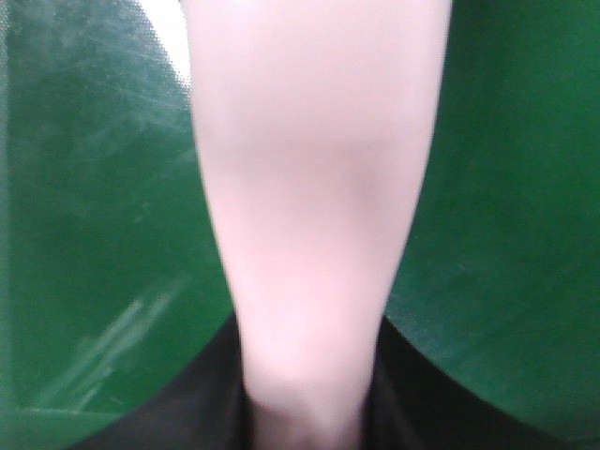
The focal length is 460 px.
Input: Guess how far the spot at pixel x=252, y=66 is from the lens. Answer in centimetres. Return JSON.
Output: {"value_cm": 6.9}
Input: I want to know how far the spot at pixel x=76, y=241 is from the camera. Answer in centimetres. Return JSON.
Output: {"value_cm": 20.1}
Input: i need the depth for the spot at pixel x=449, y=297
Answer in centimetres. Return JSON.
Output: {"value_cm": 20.3}
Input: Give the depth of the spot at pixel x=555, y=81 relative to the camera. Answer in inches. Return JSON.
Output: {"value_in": 6.9}
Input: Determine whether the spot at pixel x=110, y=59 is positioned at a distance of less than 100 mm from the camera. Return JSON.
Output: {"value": false}
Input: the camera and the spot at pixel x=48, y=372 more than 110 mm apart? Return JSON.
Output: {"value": true}
